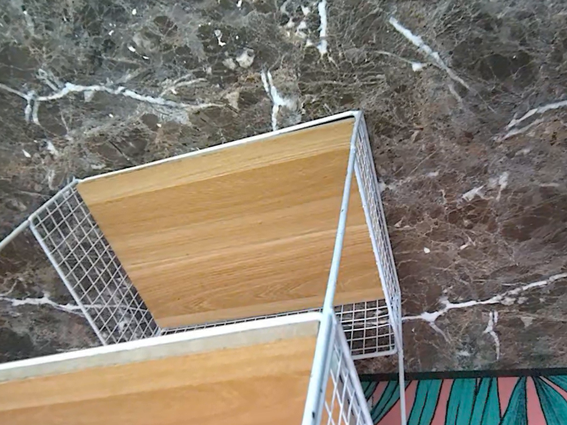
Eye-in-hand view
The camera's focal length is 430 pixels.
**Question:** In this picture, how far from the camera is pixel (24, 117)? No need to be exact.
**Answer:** approx. 451 millimetres

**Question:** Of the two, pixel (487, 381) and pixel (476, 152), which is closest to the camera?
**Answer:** pixel (476, 152)

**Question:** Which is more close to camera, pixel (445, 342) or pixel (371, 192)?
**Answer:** pixel (371, 192)

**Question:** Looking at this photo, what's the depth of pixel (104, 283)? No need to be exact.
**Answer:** approx. 544 millimetres

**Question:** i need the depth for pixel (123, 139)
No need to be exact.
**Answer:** approx. 440 millimetres

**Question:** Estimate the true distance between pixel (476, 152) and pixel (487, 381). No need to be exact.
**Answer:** approx. 305 millimetres

